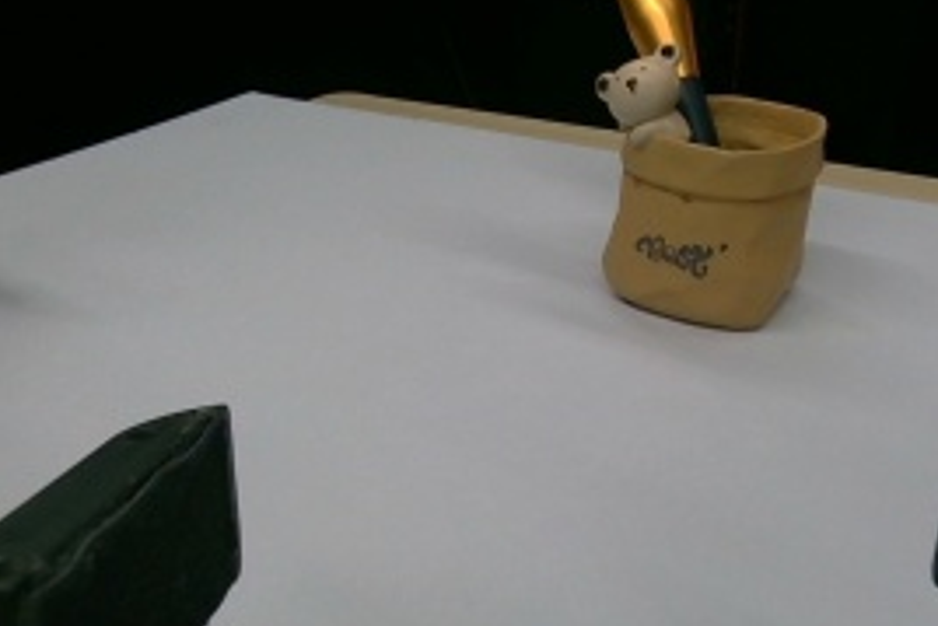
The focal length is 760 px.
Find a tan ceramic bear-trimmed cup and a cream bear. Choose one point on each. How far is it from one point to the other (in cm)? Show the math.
Tan ceramic bear-trimmed cup: at (705, 250), depth ≈ 29.5 cm
Cream bear: at (638, 89), depth ≈ 28.0 cm
Difference in the image plane ≈ 6.3 cm
Depth difference = 29.5 - 28.0 = 1.5 cm
Straight-line distance = sqrt(difference in the image plane^2 + depth difference^2) = sqrt(6.3^2 + 1.5^2) = 6.5 cm
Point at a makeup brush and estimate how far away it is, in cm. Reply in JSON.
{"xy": [652, 29], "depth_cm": 30.7}
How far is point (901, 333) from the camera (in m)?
0.299
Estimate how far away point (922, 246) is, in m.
0.361
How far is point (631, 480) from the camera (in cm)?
23.6
